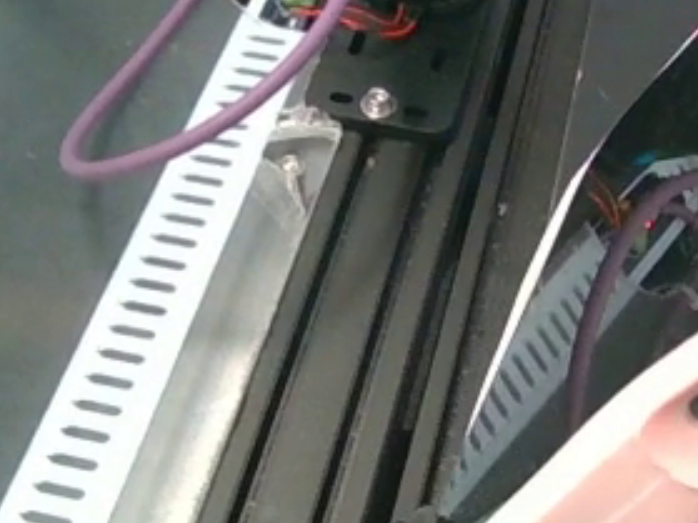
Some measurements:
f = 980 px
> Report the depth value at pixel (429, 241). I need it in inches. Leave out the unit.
16.6
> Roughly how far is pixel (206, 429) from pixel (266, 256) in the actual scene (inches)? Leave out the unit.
3.1
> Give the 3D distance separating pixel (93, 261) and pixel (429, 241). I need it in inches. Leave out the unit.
5.5
